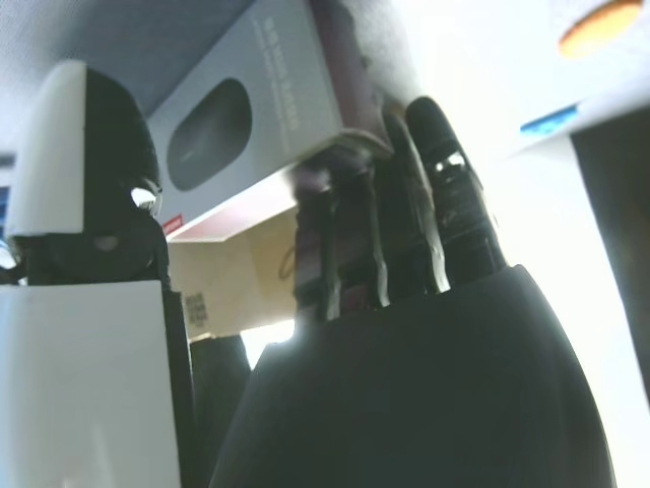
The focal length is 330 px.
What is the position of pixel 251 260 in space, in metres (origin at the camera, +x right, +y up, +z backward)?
(-0.086, -0.001, -0.299)

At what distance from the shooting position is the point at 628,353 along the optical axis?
403 millimetres

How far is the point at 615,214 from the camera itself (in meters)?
0.413

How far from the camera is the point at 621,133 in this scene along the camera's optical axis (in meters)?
0.413

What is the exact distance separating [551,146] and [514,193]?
7.3 cm

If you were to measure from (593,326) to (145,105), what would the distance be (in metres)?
0.509

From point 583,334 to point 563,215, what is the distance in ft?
0.512

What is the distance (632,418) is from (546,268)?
0.206 meters

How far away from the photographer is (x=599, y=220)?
0.419m

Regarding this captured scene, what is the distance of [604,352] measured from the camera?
0.414 meters

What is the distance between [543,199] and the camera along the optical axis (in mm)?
445

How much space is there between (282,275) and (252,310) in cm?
4.9

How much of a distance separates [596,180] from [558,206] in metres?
0.054

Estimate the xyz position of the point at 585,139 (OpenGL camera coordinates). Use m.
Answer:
(0.306, 0.154, -0.427)

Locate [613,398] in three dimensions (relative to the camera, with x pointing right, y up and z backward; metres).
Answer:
(0.332, -0.173, -0.411)

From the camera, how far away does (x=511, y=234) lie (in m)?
0.464

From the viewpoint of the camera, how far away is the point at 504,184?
46.7 centimetres

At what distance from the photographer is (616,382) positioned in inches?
16.10
